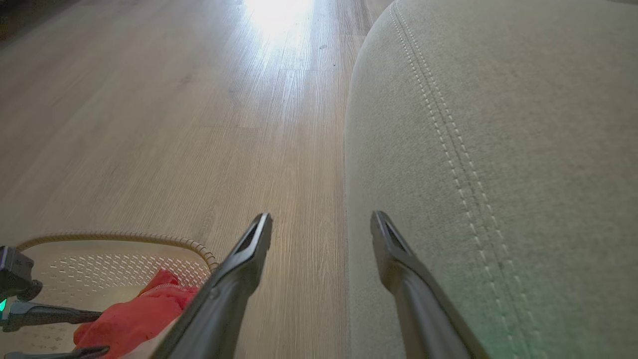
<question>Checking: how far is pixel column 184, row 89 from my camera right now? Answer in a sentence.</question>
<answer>In camera coordinates, pixel column 184, row 89 has a depth of 75.0 cm.</answer>
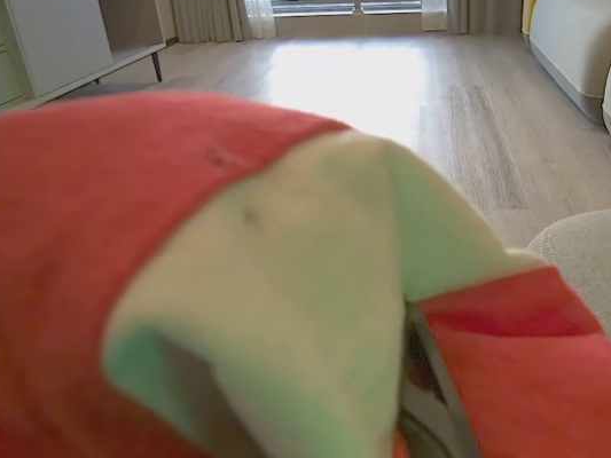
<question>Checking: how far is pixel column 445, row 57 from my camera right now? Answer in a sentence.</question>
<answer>In camera coordinates, pixel column 445, row 57 has a depth of 270.9 cm.</answer>
